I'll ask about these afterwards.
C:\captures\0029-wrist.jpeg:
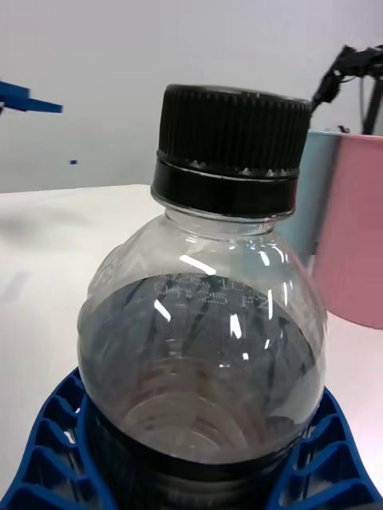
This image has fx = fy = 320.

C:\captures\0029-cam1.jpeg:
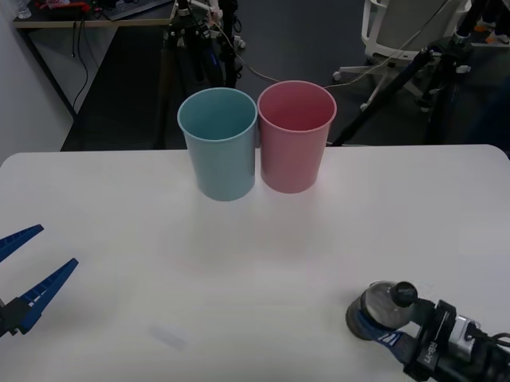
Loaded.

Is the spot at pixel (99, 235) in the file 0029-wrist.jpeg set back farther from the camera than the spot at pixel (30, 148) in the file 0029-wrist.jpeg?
no
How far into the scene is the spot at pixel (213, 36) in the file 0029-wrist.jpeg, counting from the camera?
60.6 inches
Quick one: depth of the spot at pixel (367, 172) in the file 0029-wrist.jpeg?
13.7 inches
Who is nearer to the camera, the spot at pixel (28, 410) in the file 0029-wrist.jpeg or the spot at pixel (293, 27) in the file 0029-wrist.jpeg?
the spot at pixel (28, 410) in the file 0029-wrist.jpeg
